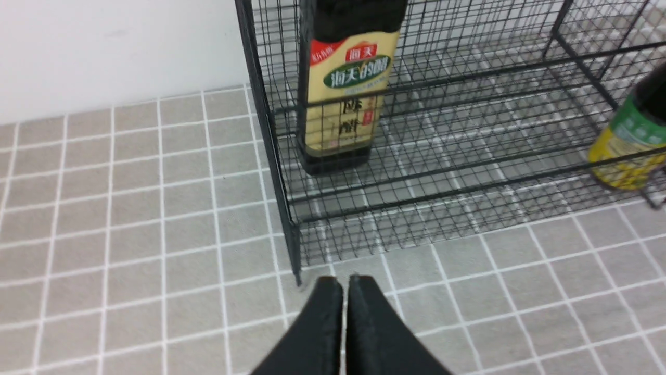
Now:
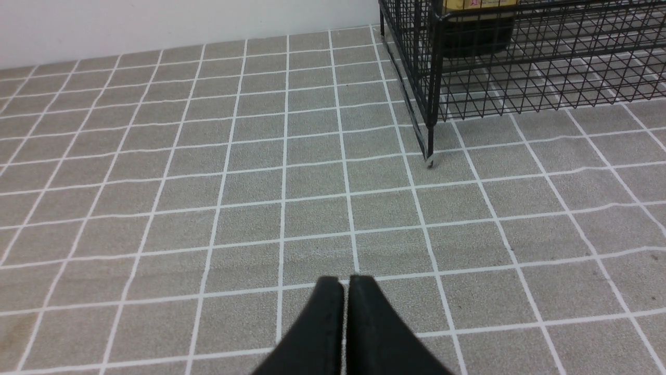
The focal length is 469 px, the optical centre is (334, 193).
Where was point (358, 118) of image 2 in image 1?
[235, 225]
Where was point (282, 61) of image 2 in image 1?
[154, 141]
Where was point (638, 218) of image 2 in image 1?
[460, 340]
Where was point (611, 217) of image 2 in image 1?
[440, 340]
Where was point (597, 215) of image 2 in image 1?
[430, 339]
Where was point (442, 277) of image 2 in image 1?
out of view
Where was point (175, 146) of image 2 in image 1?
[49, 275]
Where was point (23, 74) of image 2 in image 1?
out of view
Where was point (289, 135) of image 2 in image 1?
[167, 253]
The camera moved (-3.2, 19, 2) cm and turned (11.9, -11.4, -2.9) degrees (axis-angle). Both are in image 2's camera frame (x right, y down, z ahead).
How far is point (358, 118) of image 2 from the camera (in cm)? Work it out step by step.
In image 1: (235, 225)
Lens distortion: small
Without the rotation = (235, 225) rotated by (-11.9, 11.4, 2.9) degrees = (324, 321)
Disparity in y = 321 - 118 = 203 px
Pixels from centre = 321 - 193 = 128 px
Depth = (focal length * move down - pixels from centre * move ahead) / disparity = (469 * 19 - 128 * 2) / 203 = (8911 - 256) / 203 = 8655 / 203 = 42.6 cm
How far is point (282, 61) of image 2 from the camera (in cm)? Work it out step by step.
In image 1: (154, 141)
Lens distortion: small
Without the rotation = (154, 141) rotated by (-11.9, 11.4, 2.9) degrees = (256, 233)
Disparity in y = 233 - 61 = 172 px
Pixels from centre = 233 - 193 = 40 px
Depth = (focal length * move down - pixels from centre * move ahead) / disparity = (469 * 19 - 40 * 2) / 172 = (8911 - 80) / 172 = 8831 / 172 = 51.3 cm
